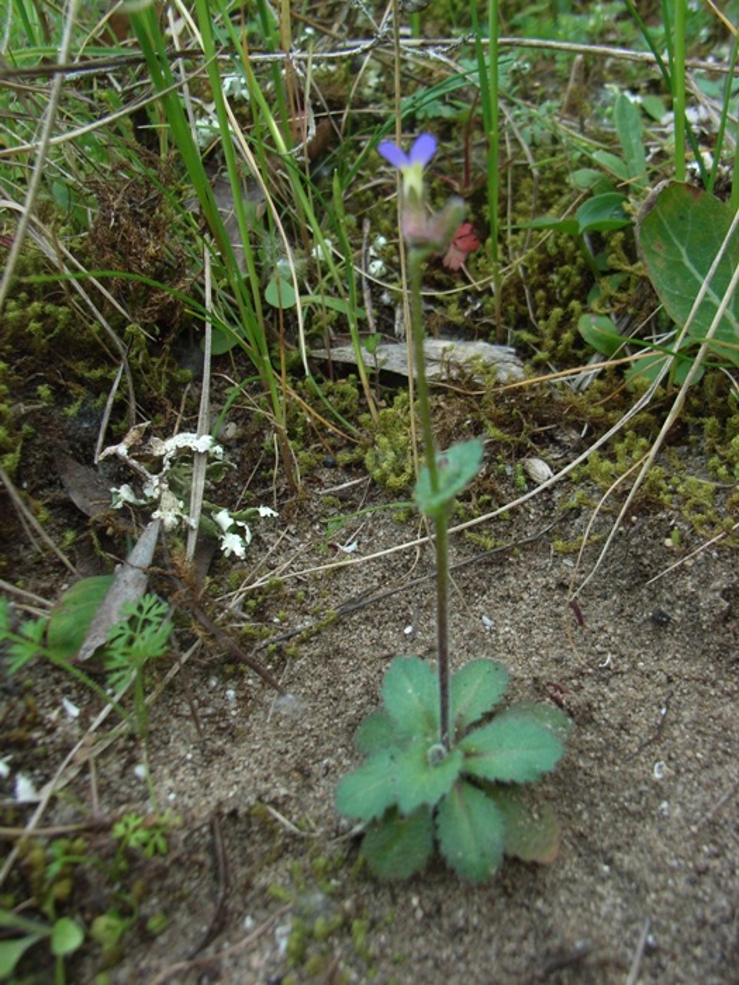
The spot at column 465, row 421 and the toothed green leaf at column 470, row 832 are 11.2 centimetres apart.
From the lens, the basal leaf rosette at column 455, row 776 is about 19.7 centimetres away.
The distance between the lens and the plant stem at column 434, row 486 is 18.4 centimetres.
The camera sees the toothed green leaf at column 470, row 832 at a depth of 19.6 centimetres.
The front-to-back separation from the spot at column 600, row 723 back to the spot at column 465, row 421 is 5.4 centimetres.
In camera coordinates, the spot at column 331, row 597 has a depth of 25.0 centimetres.
